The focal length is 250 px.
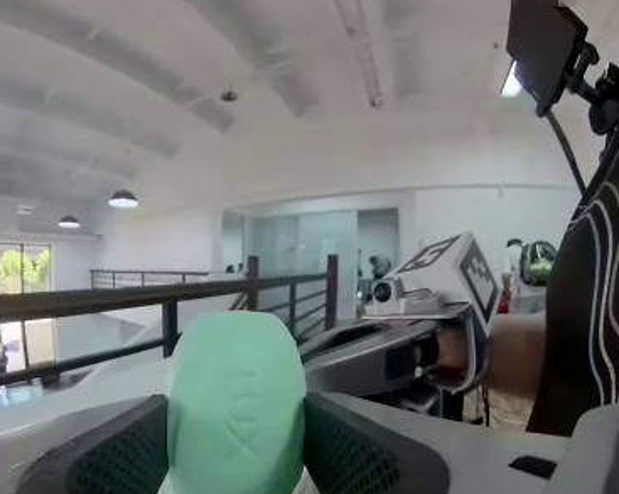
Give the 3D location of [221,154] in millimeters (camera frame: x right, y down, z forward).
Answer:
(-1871, -2141, 5374)

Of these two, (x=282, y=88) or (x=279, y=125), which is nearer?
(x=282, y=88)

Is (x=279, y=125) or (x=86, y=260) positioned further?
(x=86, y=260)

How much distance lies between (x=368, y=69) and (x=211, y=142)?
3763mm

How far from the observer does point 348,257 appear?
21.839 feet

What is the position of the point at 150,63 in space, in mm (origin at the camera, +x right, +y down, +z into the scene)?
(-2171, -2925, 2956)

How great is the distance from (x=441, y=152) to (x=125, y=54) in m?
5.009

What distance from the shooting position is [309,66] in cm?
355.0

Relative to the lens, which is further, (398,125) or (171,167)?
(171,167)

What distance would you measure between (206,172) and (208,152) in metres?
0.500

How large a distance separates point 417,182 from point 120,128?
18.799ft

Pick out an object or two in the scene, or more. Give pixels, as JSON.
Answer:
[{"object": "soap", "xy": [235, 412]}]

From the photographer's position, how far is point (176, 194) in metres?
5.701

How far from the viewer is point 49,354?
15.755ft

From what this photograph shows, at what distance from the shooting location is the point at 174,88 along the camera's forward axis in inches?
143.79

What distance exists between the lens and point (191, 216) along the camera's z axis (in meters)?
5.626

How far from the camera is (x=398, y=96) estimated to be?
4164 millimetres

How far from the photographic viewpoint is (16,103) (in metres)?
2.163
